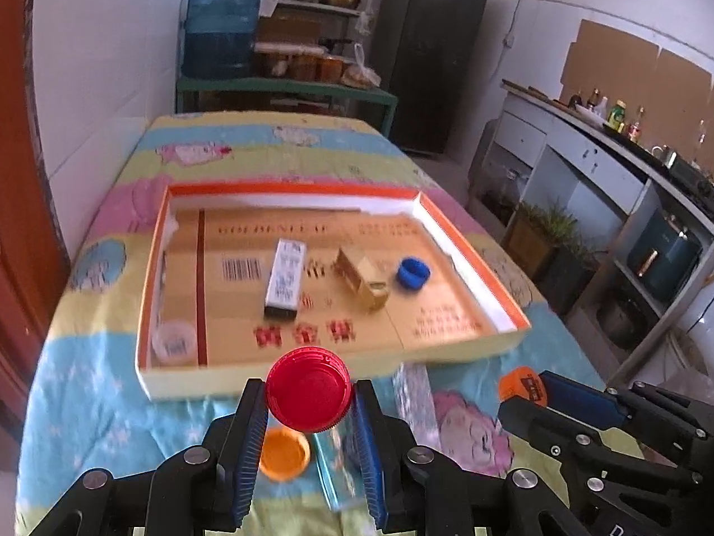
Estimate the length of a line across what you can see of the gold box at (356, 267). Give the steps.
True size ≈ 6.5 cm
Endpoints: (340, 247), (385, 305)
Size in the image = √((385 - 340)² + (305 - 247)²) = 73 px
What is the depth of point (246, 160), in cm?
47.2
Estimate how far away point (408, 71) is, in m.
1.82
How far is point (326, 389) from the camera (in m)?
0.12
